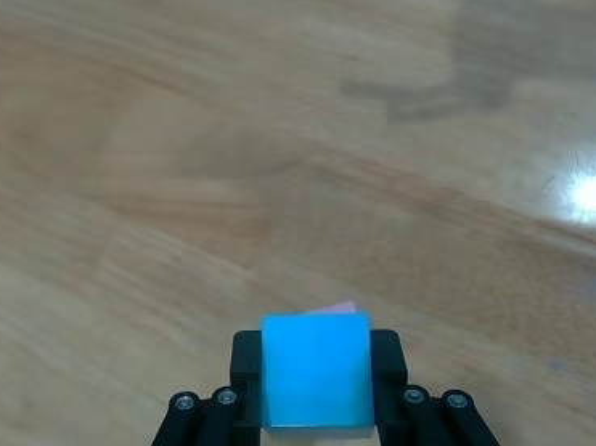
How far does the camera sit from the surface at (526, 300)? 27.9 cm.
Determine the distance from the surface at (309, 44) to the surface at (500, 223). 14.4 cm.
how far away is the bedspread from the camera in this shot No bedspread in view, so I can't say.
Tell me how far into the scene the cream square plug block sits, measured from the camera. I don't see the cream square plug block anywhere in the frame.
